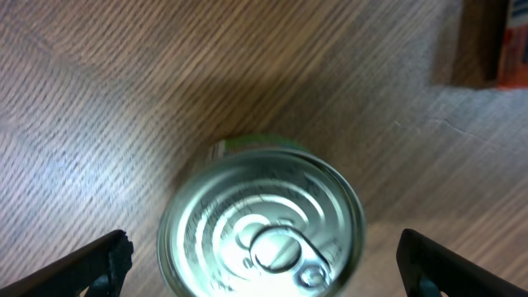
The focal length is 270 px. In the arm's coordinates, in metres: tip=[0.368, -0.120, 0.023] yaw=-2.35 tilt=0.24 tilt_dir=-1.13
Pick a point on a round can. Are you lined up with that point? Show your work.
Round can: at (261, 235)
Going straight down, the gripper lands at: (261, 241)
Gap right in the picture ≈ -0.001 m
Gap up in the picture ≈ 0.002 m
Picture right, in the arm's axes = (cos(yaw), sin(yaw)) = (cos(-2.35), sin(-2.35)) = (-0.703, -0.711)
Picture up, in the arm's axes = (-sin(yaw), cos(yaw)) = (0.711, -0.703)
Move = gap right · picture right + gap up · picture up = -0.001 · (-0.703, -0.711) + 0.002 · (0.711, -0.703) = (0.002, -0.001) m
Target = tip + move = (0.368, -0.120) + (0.002, -0.001) = (0.370, -0.121) m
Distance to move = √(0.002² + (-0.001)²) = 0.002 m
Lined up (within 0.02 m)? 0.002 < 0.02, so yes
